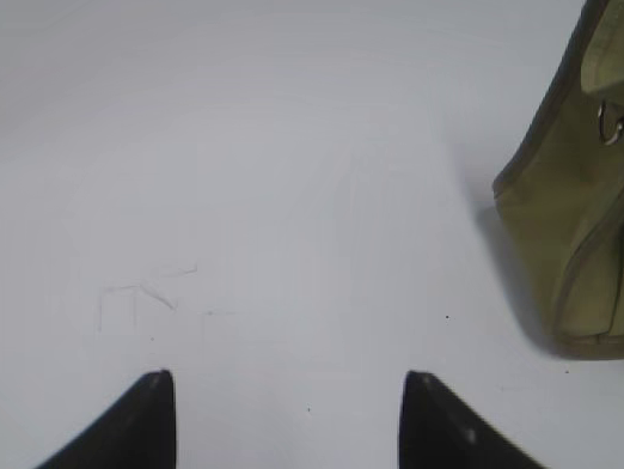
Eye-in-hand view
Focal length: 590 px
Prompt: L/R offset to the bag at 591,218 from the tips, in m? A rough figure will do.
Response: 0.13 m right

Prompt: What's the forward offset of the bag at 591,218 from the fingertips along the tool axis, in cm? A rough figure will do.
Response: 15 cm

